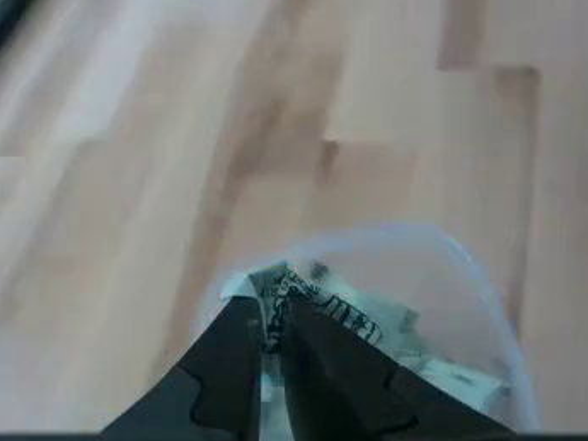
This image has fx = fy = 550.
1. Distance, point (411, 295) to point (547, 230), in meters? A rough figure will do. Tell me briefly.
Point (411, 295) and point (547, 230) sit about 0.05 m from each other.
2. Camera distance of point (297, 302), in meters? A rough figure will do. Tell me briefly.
The scene depth at point (297, 302) is 0.10 m.
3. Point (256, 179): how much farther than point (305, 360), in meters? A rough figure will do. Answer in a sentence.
Subtracting the depth of point (305, 360) from that of point (256, 179) gives 0.18 m.
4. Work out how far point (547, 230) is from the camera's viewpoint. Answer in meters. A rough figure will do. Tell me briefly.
Point (547, 230) has a depth from the camera of 0.21 m.
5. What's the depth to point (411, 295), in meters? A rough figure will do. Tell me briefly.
Along the camera's viewing axis, point (411, 295) is 0.21 m out.
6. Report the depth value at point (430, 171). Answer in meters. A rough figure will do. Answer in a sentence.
From the viewpoint of this photo, point (430, 171) is 0.24 m away.
